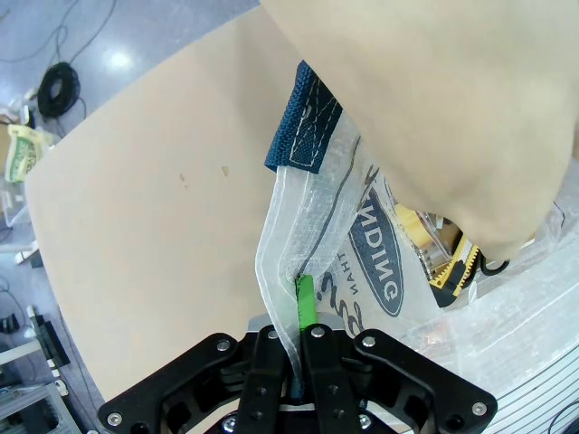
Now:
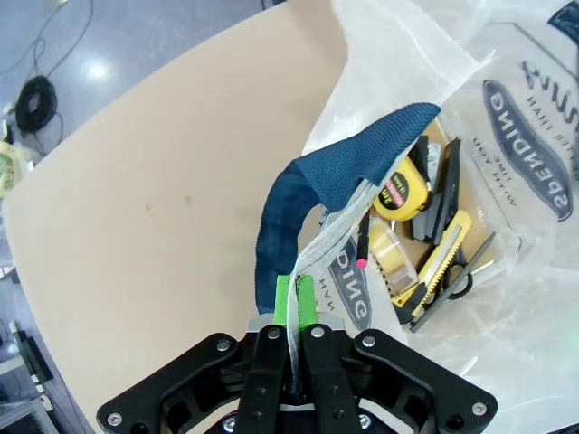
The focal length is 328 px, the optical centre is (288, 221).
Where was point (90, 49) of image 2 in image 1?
[112, 37]
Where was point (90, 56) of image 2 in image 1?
[112, 44]
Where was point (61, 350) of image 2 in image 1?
[81, 328]
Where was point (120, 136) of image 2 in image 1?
[151, 109]
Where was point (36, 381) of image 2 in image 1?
[52, 365]
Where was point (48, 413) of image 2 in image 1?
[63, 398]
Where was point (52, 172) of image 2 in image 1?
[79, 147]
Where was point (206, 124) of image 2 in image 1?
[241, 97]
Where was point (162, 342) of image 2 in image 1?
[188, 319]
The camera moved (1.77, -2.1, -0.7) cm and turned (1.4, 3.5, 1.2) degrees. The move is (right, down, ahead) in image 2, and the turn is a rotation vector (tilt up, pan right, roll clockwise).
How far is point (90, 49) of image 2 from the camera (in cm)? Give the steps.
Same point in image 1: (112, 37)
Lens distortion: too large to triangulate
Depth ~ 139.9 cm
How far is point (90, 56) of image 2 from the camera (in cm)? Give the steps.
Same point in image 1: (112, 44)
Lens distortion: too large to triangulate
Depth ~ 139.7 cm
